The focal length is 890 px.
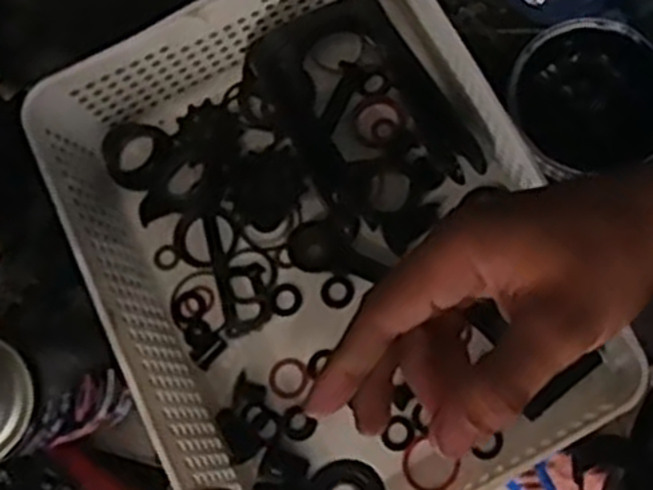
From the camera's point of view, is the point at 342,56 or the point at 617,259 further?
the point at 342,56

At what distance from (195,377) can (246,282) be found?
6.5cm

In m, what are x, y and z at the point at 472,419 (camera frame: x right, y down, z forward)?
(0.054, 0.064, 0.328)

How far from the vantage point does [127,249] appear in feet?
1.98

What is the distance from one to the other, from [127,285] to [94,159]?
9.4 centimetres

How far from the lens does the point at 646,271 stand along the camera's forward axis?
1.079 ft

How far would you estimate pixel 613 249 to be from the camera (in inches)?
12.92

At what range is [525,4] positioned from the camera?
0.61 metres

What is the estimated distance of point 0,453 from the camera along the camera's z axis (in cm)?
47.6

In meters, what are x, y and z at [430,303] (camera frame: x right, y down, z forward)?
(0.041, 0.022, 0.344)

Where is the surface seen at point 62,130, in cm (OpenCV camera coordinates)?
(-15.9, -7.3, 58.7)

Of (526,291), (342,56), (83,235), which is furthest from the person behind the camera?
(342,56)

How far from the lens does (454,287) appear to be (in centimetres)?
33.9

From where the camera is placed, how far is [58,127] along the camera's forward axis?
58.3 cm

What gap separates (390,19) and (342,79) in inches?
2.08

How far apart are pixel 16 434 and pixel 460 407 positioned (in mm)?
245

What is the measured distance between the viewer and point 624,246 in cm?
32.9

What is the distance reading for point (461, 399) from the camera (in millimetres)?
328

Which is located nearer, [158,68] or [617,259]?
[617,259]

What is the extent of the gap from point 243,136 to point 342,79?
7.7 cm

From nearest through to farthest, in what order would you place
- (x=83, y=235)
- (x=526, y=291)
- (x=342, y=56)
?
(x=526, y=291) < (x=83, y=235) < (x=342, y=56)

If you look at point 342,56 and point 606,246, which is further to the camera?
point 342,56

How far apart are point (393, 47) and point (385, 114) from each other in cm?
4.8
